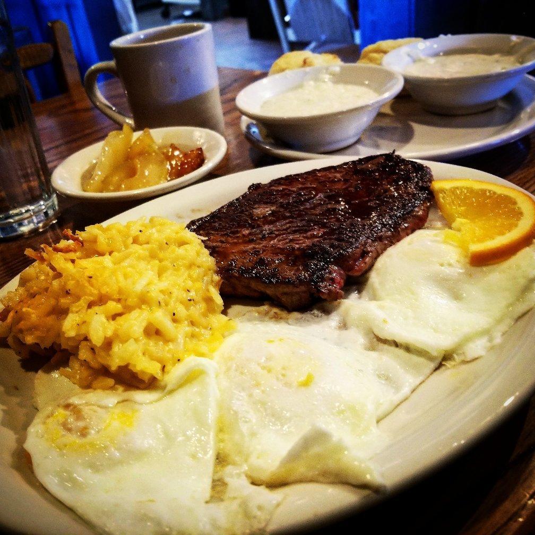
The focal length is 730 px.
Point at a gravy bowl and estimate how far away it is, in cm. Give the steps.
Position in the image: (327, 121)
Edges: (246, 115), (399, 91)
Apparent size = sqrt((399 - 246)^2 + (115 - 91)^2) = 155 px
Physical size: about 11.8 cm
Depth = focal length * physical size / apparent size = 730 * 11.8 / 155 = 55.6 cm
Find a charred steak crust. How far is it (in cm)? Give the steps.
Position in the image: (314, 228)
Edges: (217, 265), (429, 186)
Apparent size = sqrt((429 - 217)^2 + (265 - 186)^2) = 226 px
Physical size: about 13.3 cm
Depth = focal length * physical size / apparent size = 730 * 13.3 / 226 = 43.0 cm
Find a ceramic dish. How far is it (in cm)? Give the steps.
Position in the image: (162, 137)
Edges: (52, 184), (225, 145)
Apparent size = sqrt((225 - 52)^2 + (184 - 145)^2) = 177 px
Physical size: about 12.7 cm
Depth = focal length * physical size / apparent size = 730 * 12.7 / 177 = 52.4 cm
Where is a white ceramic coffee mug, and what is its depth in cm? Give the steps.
Position in the image: (163, 77)
Edges: (85, 77), (217, 78)
Apparent size = sqrt((217 - 85)^2 + (78 - 77)^2) = 132 px
Physical size: about 10.3 cm
Depth = focal length * physical size / apparent size = 730 * 10.3 / 132 = 57.0 cm
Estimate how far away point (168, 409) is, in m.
0.350
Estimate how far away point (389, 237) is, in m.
0.415
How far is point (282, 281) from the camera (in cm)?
39.6
